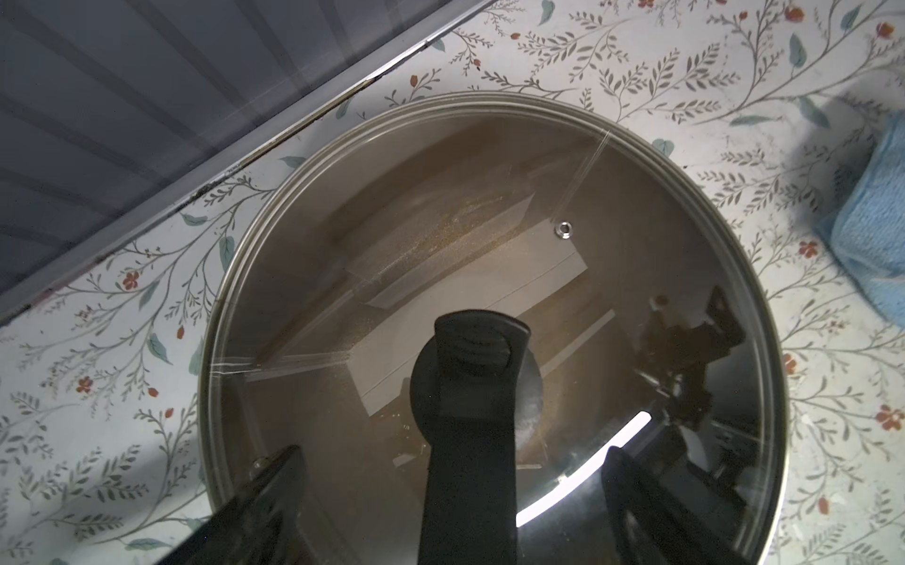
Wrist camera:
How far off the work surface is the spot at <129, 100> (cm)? 5.7 cm
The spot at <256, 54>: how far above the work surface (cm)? 3.6 cm
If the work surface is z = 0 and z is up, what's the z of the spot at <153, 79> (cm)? 6.0 cm
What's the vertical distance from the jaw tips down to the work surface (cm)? 16.4 cm
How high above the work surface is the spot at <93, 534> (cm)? 0.0 cm
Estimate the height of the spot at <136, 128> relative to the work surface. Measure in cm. 3.7 cm
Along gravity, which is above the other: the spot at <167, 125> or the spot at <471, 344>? the spot at <471, 344>
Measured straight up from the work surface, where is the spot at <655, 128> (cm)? 0.0 cm
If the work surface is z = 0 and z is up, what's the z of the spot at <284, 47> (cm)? 2.8 cm
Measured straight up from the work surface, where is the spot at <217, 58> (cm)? 4.9 cm
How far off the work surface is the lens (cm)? 26.6 cm
